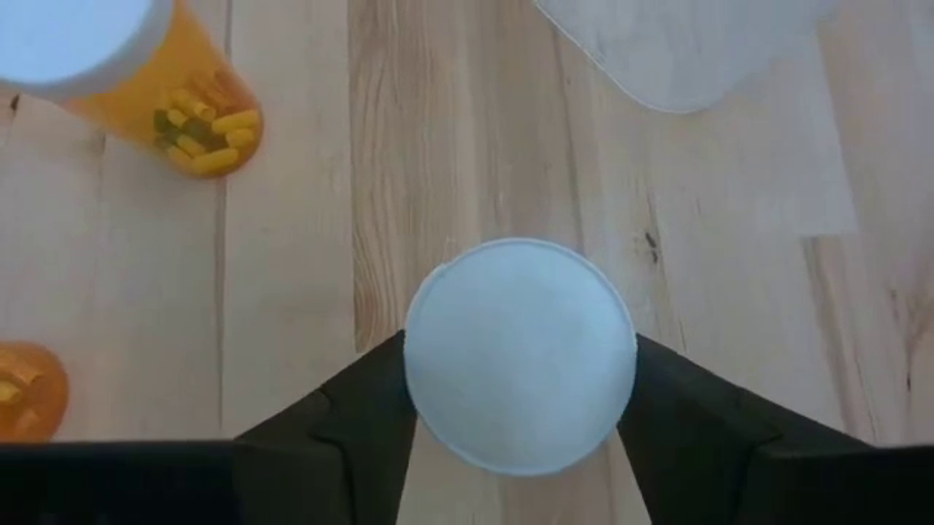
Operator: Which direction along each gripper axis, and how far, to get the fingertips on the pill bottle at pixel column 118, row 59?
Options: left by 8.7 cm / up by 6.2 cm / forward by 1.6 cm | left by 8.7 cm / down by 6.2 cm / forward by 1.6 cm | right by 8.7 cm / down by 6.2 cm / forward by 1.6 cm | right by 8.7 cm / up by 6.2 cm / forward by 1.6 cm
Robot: left by 8.7 cm / up by 6.2 cm / forward by 1.6 cm
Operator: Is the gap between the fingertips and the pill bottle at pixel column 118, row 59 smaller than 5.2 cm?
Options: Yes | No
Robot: No
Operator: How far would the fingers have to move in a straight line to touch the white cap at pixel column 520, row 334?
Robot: 1.9 cm
